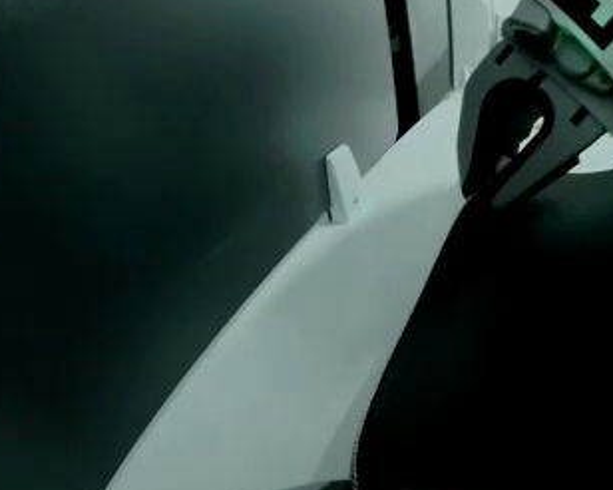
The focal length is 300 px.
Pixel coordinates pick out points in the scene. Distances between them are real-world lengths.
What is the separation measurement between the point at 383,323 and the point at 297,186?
12.5cm

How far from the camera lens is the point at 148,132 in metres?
0.141

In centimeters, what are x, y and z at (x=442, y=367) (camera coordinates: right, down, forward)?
(7.1, 6.2, 13.5)

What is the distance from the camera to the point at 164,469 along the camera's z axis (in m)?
0.131

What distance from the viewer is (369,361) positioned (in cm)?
15.4

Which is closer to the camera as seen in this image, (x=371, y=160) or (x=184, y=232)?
(x=184, y=232)

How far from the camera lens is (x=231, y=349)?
0.620ft

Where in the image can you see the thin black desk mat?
[592,359]

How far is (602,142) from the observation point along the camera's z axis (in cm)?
33.2

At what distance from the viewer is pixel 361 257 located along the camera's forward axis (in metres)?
0.230

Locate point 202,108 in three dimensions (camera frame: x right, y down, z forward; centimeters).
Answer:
(-5.6, -7.4, 16.3)

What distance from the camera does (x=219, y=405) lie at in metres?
0.157

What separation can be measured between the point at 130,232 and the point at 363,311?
138 millimetres

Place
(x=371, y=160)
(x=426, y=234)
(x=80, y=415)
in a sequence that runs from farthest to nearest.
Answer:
1. (x=371, y=160)
2. (x=426, y=234)
3. (x=80, y=415)

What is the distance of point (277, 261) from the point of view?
0.769ft

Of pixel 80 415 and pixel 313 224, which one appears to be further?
pixel 313 224

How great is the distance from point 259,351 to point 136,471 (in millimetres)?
106

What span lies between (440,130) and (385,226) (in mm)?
274
